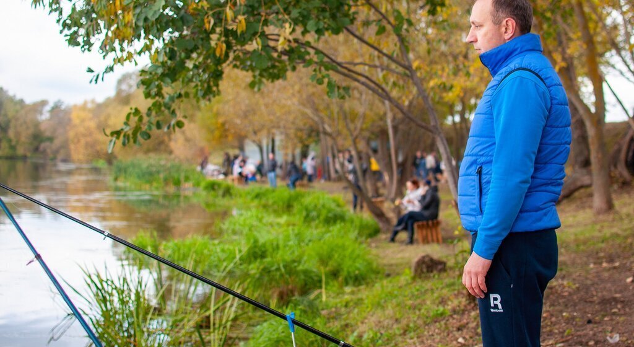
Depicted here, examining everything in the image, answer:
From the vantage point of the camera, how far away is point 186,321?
6.09m

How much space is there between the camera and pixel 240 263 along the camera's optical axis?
9008 millimetres

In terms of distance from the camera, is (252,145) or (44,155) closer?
(252,145)

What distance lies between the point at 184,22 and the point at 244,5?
71 centimetres

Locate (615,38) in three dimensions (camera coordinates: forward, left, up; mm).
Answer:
(14891, -6937, 3148)

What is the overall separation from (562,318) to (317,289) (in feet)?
12.2

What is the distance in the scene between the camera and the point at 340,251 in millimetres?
9164

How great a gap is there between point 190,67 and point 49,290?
2.15 m

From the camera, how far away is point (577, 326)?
4906mm

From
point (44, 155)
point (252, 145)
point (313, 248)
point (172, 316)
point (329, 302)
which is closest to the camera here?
point (172, 316)

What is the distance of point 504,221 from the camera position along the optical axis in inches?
89.9

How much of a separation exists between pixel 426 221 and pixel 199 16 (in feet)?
25.9

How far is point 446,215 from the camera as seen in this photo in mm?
16438

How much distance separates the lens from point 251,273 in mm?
8203

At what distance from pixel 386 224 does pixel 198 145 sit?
37593mm

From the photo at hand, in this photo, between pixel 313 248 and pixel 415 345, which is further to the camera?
pixel 313 248

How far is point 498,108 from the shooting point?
91.9 inches

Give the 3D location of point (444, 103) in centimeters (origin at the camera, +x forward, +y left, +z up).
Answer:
(2756, -551, 300)

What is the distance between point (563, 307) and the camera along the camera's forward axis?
5.45m

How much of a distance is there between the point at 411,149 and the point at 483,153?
2632 centimetres

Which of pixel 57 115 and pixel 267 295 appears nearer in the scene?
pixel 267 295

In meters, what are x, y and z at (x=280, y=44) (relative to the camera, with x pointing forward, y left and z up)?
(4.54, 0.26, 0.91)

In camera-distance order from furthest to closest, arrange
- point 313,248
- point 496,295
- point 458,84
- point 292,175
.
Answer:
point 292,175 → point 458,84 → point 313,248 → point 496,295
